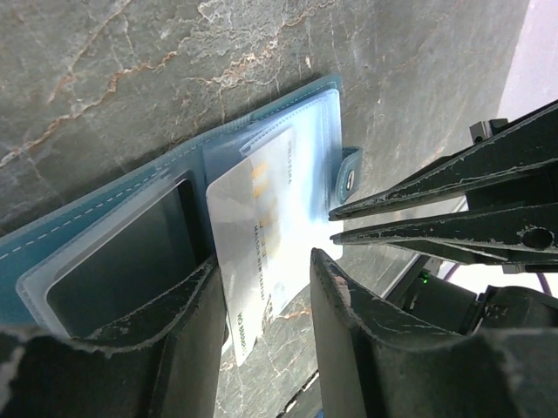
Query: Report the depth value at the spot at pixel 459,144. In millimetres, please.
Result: Close to 411 mm.
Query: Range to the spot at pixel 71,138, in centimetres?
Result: Around 9.3 cm.
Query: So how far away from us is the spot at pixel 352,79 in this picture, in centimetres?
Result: Roughly 19.1 cm from the viewpoint.
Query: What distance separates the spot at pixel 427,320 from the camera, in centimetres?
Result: Roughly 38.3 cm.
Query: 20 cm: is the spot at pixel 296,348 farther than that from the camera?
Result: yes
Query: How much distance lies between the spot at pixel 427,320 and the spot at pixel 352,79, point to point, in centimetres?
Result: I get 28.6 cm.
